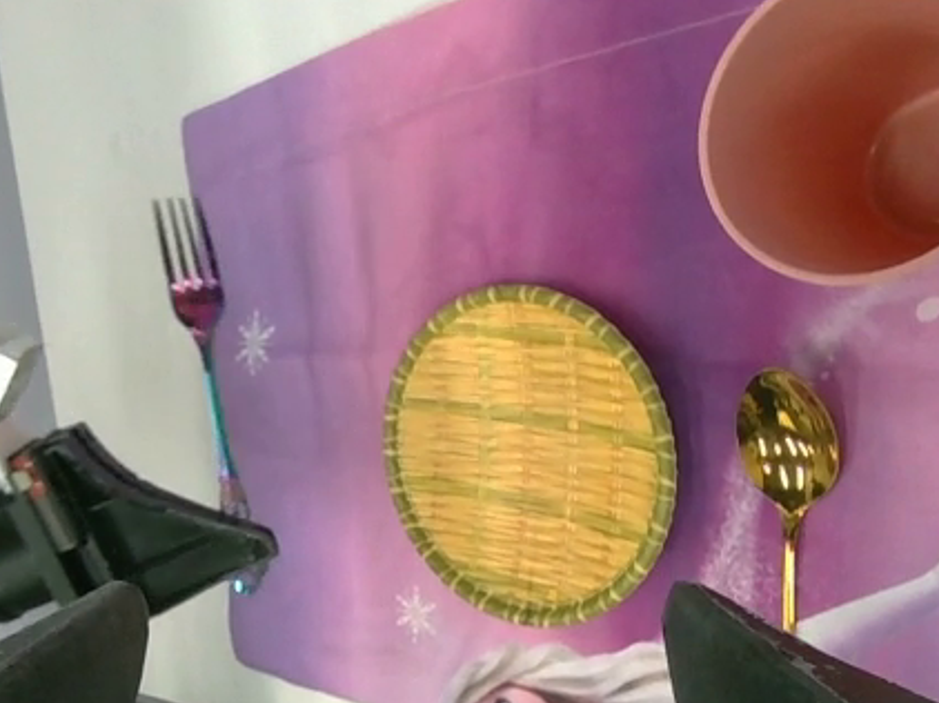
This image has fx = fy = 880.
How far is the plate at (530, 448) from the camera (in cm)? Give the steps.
Real span ~ 17.6 cm
Edges: (531, 285), (531, 624)
Span in pixels = 624 - 285 = 339 px
Distance from the camera = focal length * real span / span in pixels = 880 * 17.6 / 339 = 45.7 cm
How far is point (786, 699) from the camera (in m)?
0.10
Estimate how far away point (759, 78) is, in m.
0.26
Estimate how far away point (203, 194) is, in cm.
60.8
